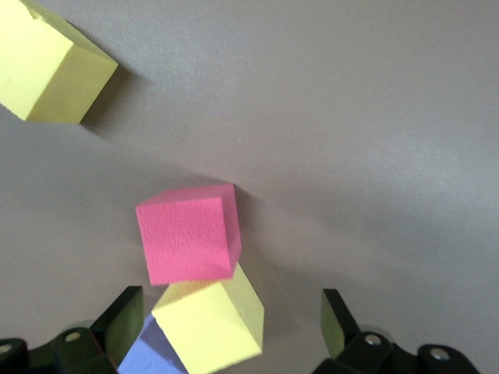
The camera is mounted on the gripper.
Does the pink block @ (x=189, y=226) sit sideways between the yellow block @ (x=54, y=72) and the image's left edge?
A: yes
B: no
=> B
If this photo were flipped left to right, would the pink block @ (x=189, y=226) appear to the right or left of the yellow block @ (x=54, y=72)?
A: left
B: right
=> A
